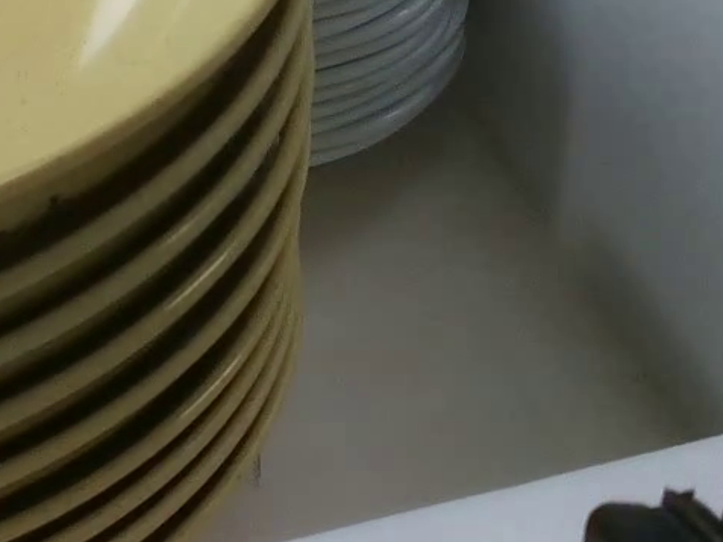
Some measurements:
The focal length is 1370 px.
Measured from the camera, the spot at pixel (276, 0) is 24 centimeters away.
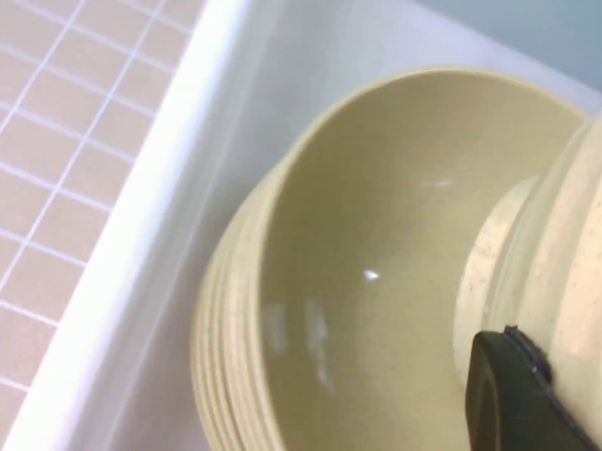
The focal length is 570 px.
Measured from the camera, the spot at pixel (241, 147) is 43 centimeters away.
